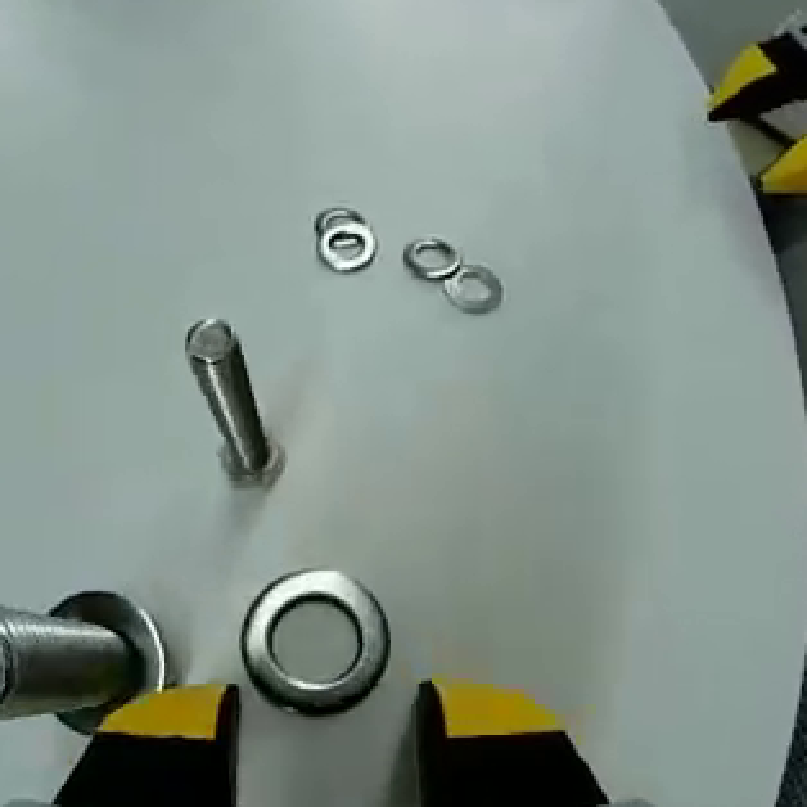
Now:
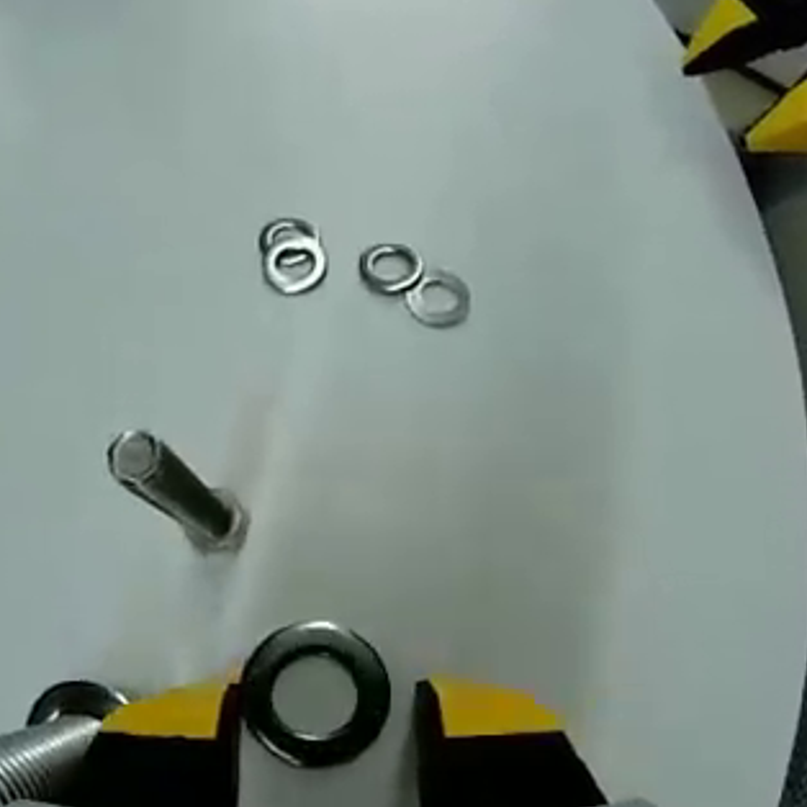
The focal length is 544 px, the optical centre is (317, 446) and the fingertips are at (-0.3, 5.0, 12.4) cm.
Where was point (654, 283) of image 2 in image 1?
[670, 299]
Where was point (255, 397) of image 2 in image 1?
[300, 360]
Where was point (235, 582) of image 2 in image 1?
[261, 523]
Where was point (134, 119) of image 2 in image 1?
[202, 112]
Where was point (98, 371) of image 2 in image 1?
[153, 320]
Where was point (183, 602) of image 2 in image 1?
[211, 534]
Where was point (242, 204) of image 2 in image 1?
[297, 195]
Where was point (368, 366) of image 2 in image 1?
[405, 343]
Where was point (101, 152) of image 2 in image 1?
[169, 138]
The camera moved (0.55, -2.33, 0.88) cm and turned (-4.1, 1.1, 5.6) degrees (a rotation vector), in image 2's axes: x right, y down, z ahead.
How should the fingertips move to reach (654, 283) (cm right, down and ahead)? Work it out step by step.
In image 1: (670, 299)
Lens distortion: too large to triangulate
Estimated depth ≈ 15.2 cm
Right of the camera ≈ 11.4 cm
Down from the camera ≈ -5.5 cm
From the fingertips = (right, down, depth) - fingertips = (11.4, -5.5, 15.2) - (-0.3, 5.0, 12.4) = (11.7, -10.5, 2.8) cm
Between the fingers? no
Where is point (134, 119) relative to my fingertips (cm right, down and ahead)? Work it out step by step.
In image 1: (202, 112)
Lens distortion: large, but it mostly cancels out here
Corrected for the turn = (202, 112) rotated by (4.1, -1.1, -5.6) degrees = (149, 68)
Shift in y = 68 - 119 = -51 px
Pixels from centre = 68 - 446 = -378 px
Depth = (focal length × move down - pixels from centre × move ahead) / shift = (544 × (-2.33) - (-378) × 0.88) / (-51) = (-1267.52 - (-332.64)) / (-51) = -934.88 / (-51) = 18.3 cm
Right of the camera ≈ -7.4 cm
Down from the camera ≈ -13.3 cm
From the fingertips = (right, down, depth) - fingertips = (-7.4, -13.3, 18.3) - (-0.3, 5.0, 12.4) = (-7.1, -18.3, 5.9) cm
Between the fingers? no
